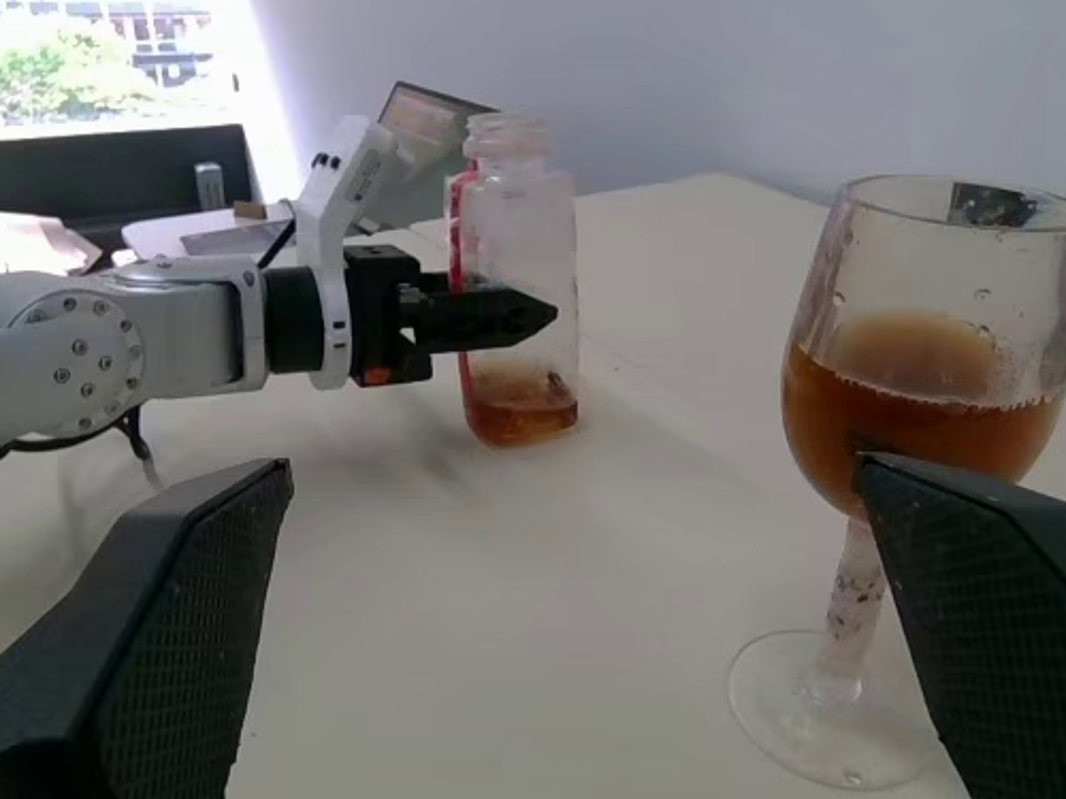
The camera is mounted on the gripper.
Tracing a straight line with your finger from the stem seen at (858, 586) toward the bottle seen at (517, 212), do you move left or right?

left

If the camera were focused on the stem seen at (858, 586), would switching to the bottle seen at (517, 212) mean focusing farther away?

yes

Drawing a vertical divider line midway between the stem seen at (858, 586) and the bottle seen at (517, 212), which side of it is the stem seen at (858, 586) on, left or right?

right

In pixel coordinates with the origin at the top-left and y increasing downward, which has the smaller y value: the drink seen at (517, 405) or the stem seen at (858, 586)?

the drink

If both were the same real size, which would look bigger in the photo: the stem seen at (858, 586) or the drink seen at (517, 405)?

the stem

